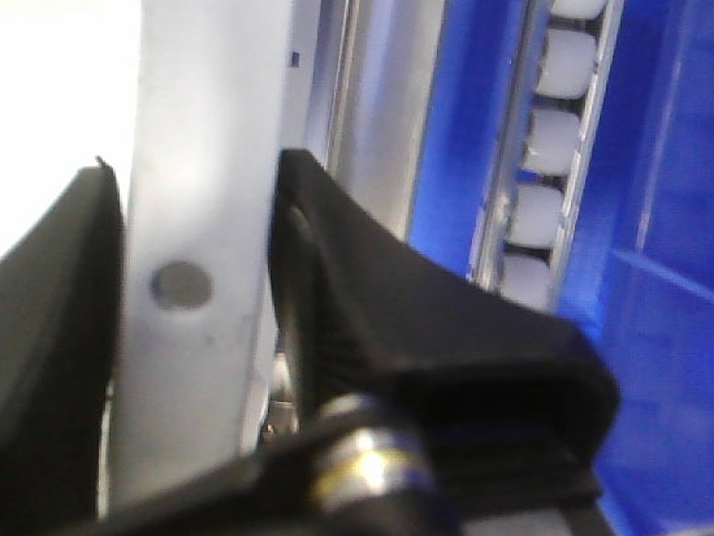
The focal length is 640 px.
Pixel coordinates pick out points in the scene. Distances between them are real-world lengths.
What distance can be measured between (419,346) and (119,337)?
51 millimetres

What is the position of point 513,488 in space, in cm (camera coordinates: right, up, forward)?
(1.5, -2.1, 6.4)

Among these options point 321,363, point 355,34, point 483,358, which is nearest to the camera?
point 483,358

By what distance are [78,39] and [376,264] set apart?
224 mm

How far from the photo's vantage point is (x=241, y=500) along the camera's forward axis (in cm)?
5.6

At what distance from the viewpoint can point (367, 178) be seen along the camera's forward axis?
9.92 inches

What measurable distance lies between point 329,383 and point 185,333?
24 mm

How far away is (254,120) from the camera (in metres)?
0.090

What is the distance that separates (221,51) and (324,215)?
1.08 inches

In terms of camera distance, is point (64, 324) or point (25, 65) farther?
point (25, 65)

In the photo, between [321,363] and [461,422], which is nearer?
[461,422]

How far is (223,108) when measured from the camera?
0.089 meters

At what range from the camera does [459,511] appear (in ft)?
0.203

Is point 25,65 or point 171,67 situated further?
point 25,65

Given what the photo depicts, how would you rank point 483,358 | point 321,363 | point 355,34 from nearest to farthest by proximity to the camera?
point 483,358
point 321,363
point 355,34

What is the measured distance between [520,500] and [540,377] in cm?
1.2

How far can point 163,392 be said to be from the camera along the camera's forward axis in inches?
3.67

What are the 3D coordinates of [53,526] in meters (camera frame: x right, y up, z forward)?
(-0.033, -0.028, 0.072)

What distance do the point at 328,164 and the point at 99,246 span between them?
165 mm

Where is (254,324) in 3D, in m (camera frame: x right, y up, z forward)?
(-0.015, -0.008, 0.093)

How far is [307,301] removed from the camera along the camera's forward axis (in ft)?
0.301

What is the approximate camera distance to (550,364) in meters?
0.061

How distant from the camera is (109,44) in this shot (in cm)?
25.8
